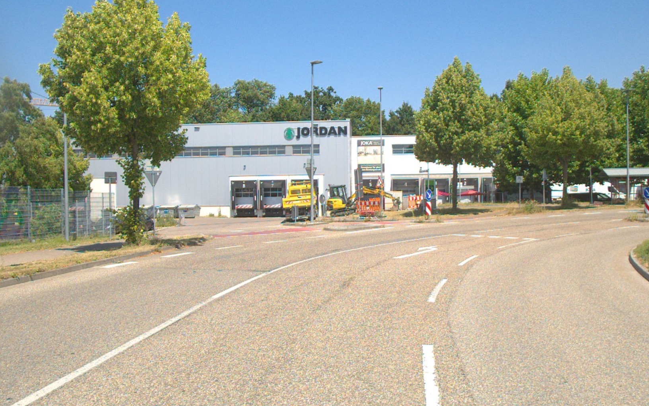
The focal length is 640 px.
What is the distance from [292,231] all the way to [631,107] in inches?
1546

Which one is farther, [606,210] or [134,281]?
[606,210]

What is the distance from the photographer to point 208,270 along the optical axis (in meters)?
14.0

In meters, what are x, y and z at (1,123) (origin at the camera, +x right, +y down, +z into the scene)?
(-18.41, -4.29, 36.56)

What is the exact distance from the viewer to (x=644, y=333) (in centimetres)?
749

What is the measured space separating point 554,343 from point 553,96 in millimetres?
41699

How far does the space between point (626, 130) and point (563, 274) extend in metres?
45.4

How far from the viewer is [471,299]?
32.7 feet

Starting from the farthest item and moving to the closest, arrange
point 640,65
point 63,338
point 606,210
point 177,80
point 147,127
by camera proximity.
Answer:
point 640,65 → point 606,210 → point 147,127 → point 177,80 → point 63,338

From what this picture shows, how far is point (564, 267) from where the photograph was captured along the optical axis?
14.3m

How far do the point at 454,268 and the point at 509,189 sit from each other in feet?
155

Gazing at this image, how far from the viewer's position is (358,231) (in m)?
28.3

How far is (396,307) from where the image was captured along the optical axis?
30.4 feet

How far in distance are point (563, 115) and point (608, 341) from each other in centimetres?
4041

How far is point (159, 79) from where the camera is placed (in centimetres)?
1799

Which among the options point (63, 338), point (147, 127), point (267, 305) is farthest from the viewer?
point (147, 127)

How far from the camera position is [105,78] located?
1821 centimetres

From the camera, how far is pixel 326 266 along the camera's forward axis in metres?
14.7

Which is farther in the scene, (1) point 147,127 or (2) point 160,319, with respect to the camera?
(1) point 147,127

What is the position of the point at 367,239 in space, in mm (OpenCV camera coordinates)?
(1565, 1274, 23450)

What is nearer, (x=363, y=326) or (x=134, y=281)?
(x=363, y=326)

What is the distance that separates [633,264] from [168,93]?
1266 cm

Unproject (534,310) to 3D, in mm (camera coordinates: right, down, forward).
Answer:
(2918, 1428, 8995)
